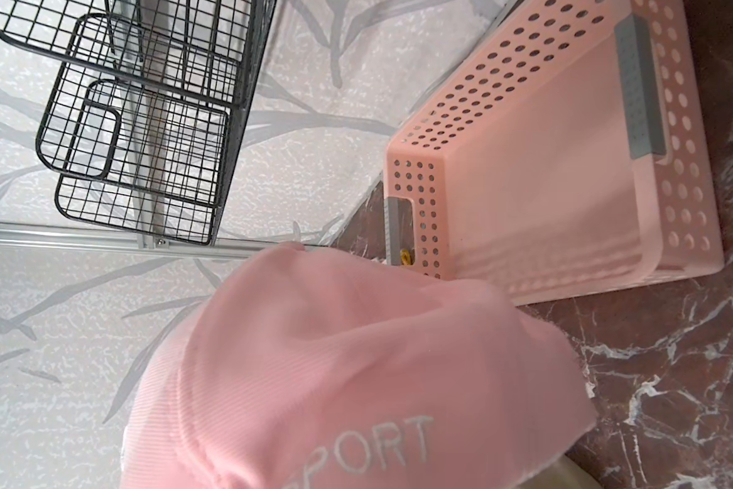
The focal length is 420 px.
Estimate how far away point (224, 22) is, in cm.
45.0
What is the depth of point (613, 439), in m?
0.330
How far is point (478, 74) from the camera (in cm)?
39.2
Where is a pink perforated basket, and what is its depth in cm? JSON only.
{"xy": [528, 194], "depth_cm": 41.0}
